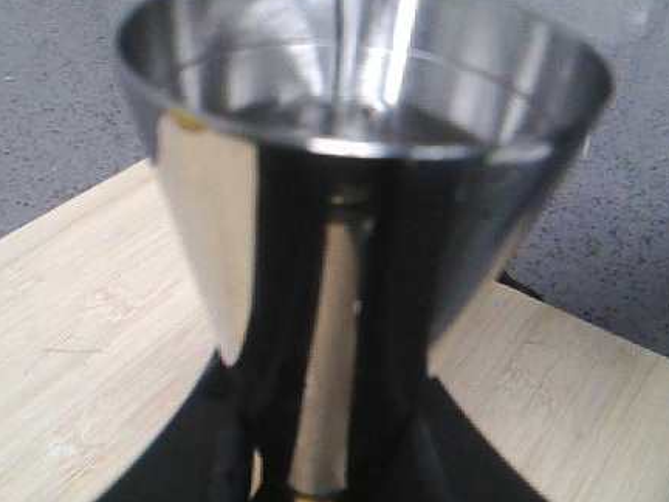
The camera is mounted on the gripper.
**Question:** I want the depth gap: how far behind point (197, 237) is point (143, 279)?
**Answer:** Something like 22.5 centimeters.

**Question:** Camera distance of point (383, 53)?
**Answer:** It's roughly 9.4 centimeters from the lens.

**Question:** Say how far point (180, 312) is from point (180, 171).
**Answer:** It's about 22.3 centimeters.

